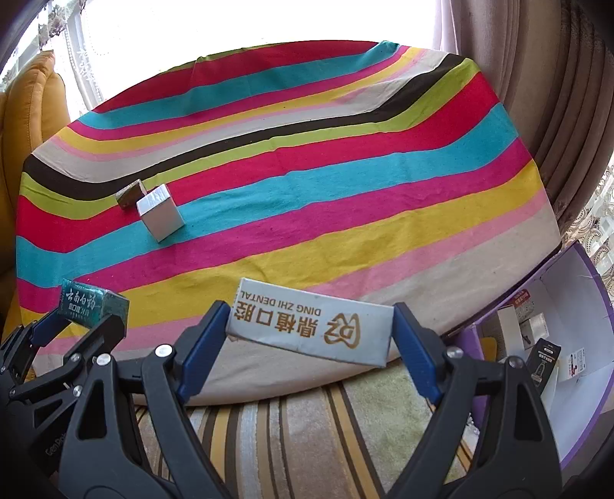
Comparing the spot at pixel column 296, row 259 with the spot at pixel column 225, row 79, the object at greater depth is the spot at pixel column 225, row 79.
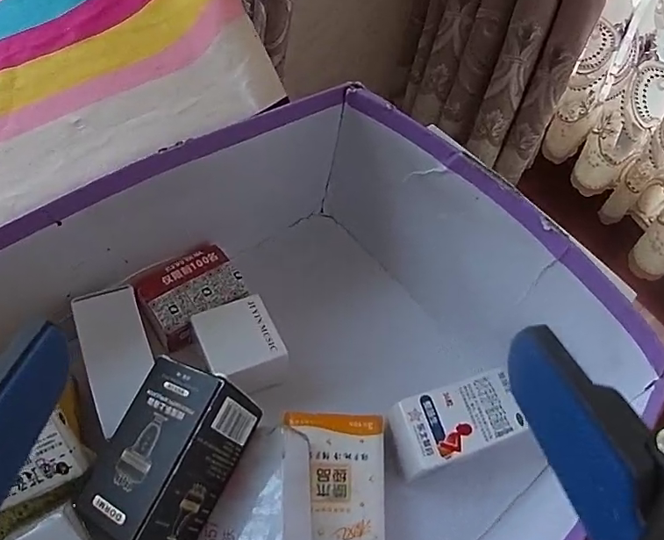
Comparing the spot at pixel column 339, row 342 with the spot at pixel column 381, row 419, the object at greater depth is the spot at pixel column 339, row 342.
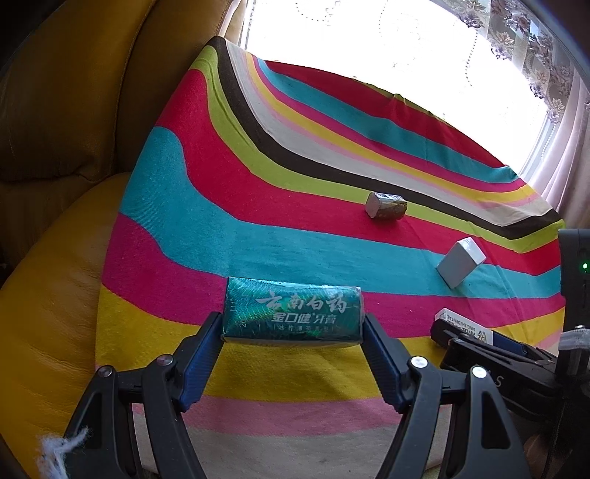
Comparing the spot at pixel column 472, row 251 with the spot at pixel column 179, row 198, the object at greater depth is the spot at pixel column 472, row 251.
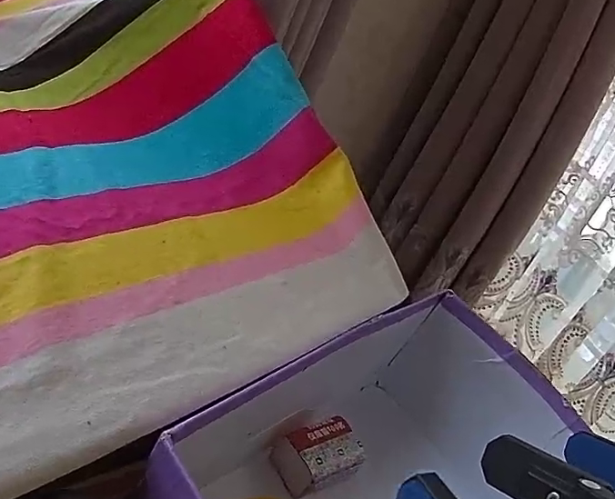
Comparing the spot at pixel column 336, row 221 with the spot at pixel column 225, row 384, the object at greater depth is the spot at pixel column 336, row 221.
